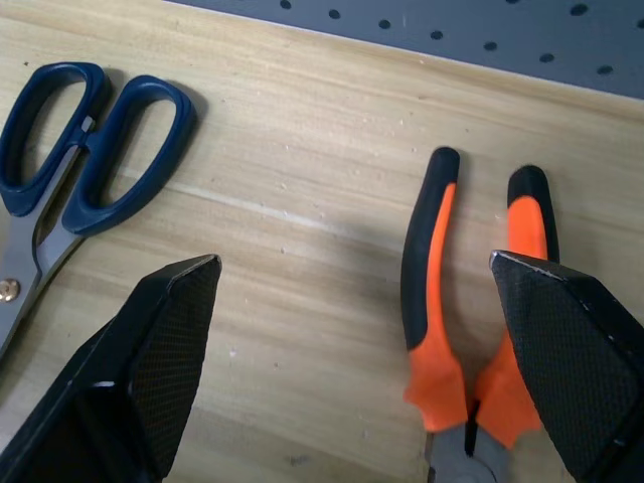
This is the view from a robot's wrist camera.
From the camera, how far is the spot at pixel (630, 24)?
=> 15.6 cm
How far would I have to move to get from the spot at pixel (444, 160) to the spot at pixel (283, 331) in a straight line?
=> 9.4 cm
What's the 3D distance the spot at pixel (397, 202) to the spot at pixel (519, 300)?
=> 8.2 cm
